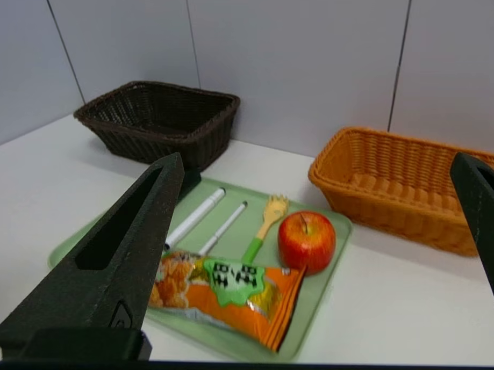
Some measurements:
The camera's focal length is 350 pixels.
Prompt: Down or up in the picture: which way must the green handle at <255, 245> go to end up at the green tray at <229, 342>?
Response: down

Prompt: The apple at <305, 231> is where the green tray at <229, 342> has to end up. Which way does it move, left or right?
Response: right

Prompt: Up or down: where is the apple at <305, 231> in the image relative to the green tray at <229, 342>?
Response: up

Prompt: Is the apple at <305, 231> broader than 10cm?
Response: nope

